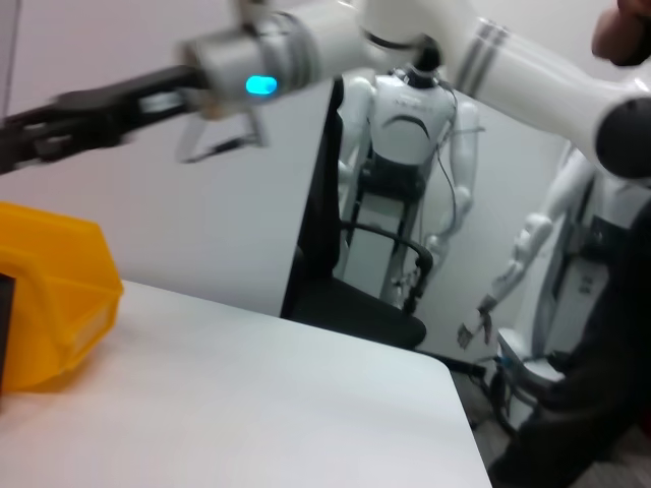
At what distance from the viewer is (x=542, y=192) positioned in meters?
2.81

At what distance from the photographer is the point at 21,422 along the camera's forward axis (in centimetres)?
46.2

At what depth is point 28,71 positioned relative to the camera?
0.80m

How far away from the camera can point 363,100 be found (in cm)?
240.5

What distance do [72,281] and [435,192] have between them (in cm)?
224.5

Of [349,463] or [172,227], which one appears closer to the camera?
[349,463]

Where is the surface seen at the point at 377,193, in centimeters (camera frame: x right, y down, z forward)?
(24.7, -22.0, 257.0)

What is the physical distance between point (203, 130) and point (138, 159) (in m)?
0.10

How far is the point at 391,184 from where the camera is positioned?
2513mm

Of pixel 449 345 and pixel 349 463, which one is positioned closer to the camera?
pixel 349 463

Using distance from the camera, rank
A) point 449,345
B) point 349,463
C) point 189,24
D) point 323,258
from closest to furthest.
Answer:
point 349,463, point 189,24, point 323,258, point 449,345

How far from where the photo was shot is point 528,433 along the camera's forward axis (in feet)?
4.94

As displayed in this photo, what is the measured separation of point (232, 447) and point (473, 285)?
2.56 m

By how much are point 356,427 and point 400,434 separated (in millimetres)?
43

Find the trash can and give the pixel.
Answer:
(52,295)

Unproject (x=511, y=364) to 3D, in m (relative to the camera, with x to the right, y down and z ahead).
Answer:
(0.844, 0.518, 2.731)

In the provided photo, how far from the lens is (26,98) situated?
2.660ft

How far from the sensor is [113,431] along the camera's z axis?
0.48m
